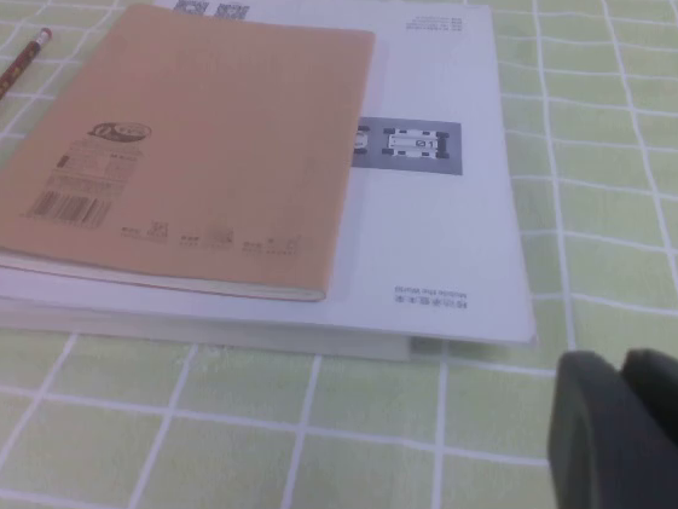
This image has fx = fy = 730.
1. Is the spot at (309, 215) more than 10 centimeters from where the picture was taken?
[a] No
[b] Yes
[b] Yes
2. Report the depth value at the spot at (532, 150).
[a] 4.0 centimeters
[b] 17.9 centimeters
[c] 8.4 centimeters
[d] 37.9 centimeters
[d] 37.9 centimeters
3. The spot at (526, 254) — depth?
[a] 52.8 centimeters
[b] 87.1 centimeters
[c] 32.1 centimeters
[c] 32.1 centimeters
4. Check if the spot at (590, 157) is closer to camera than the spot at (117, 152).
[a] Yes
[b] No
[b] No
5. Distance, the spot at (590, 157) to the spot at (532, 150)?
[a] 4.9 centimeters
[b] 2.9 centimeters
[b] 2.9 centimeters
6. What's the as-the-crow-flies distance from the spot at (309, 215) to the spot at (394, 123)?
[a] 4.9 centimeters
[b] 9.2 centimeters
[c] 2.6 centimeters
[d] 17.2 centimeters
[b] 9.2 centimeters
